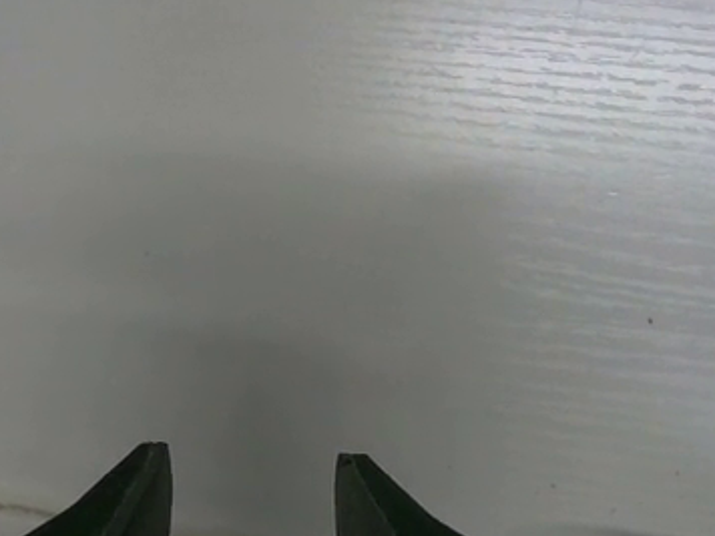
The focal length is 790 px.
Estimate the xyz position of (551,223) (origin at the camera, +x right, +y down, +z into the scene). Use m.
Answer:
(0.047, -0.010, 0.204)

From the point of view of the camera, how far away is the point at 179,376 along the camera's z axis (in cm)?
22.0

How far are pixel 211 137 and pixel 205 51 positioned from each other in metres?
0.02

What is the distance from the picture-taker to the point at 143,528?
4.34 inches

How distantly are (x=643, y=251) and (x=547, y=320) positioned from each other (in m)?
0.03

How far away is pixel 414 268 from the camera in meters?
0.21

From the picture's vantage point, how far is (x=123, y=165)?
21.4cm

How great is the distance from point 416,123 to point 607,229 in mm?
53

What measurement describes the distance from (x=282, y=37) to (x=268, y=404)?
0.319 ft

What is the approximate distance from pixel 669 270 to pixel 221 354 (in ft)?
0.38

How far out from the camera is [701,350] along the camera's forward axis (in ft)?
0.67

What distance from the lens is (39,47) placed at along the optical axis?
0.21 metres

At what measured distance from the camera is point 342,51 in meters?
0.20

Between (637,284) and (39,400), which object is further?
(39,400)

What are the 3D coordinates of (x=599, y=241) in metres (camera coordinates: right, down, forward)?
(0.059, -0.006, 0.204)

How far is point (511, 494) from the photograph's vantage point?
21.3cm

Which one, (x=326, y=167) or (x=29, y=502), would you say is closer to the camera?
(x=326, y=167)

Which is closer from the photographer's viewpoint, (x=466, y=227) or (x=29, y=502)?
(x=466, y=227)

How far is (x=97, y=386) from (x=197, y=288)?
0.143ft

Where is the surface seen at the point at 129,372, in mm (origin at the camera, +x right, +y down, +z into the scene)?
(-66, 30, 221)

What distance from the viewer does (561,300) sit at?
0.676 ft
